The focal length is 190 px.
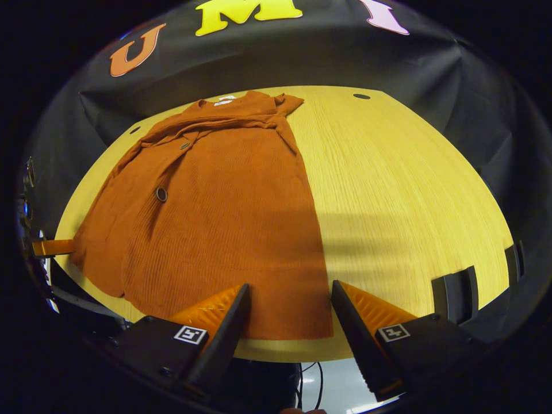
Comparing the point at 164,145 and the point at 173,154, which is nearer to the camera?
the point at 173,154

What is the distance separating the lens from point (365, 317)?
0.260 feet

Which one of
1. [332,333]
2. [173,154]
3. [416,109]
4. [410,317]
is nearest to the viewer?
[410,317]

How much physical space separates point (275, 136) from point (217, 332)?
0.301 m

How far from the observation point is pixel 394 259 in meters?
0.137

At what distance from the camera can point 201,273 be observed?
0.154 m

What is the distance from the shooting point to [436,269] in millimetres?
117

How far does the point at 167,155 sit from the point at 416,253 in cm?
40.7

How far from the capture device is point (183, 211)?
202 millimetres

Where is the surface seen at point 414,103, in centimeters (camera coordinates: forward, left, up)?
(50.1, -58.0, 51.6)

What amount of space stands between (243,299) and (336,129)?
1.050 ft

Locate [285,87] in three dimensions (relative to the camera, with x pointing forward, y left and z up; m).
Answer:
(0.530, -0.023, 0.482)

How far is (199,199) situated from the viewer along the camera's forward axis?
0.692 feet

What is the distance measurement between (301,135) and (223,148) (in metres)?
0.128

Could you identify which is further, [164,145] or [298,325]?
[164,145]

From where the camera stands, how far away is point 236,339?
8.7 centimetres

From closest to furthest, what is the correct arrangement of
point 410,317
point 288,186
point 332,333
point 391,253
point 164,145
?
1. point 410,317
2. point 332,333
3. point 391,253
4. point 288,186
5. point 164,145

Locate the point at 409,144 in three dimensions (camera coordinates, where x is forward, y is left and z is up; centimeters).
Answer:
(24.5, -23.1, 12.8)

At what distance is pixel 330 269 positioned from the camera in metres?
0.143

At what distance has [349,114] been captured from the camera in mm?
334

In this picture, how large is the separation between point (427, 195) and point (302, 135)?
22.0cm

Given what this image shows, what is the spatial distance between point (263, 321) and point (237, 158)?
0.756 feet

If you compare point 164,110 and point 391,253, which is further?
point 164,110
